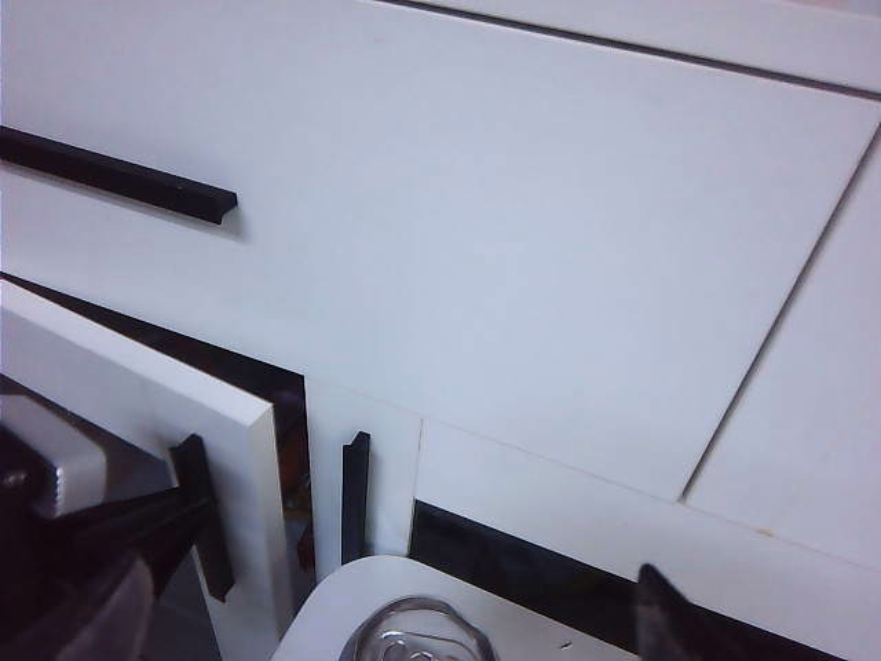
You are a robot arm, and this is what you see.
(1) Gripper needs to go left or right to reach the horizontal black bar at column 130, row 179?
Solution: left
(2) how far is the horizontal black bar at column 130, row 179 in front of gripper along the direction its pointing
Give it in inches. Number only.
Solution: 8.0
